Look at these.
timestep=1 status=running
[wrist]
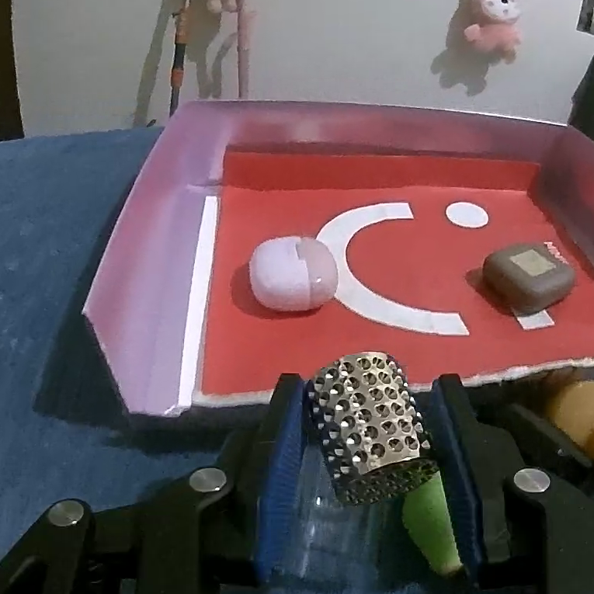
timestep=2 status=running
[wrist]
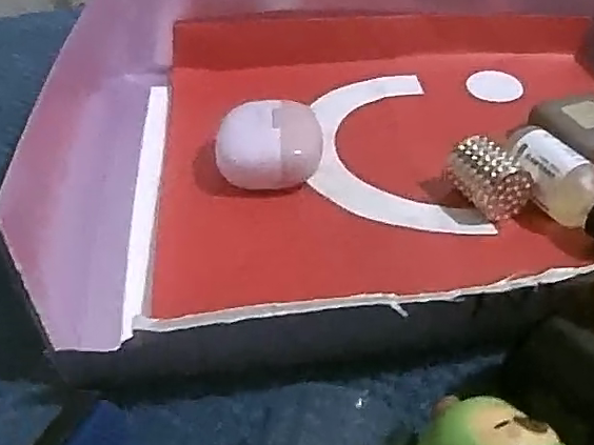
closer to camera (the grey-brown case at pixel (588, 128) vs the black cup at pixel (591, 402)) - The black cup
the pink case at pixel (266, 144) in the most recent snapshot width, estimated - 5 cm
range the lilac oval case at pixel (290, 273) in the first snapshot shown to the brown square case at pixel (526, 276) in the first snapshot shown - 13 cm
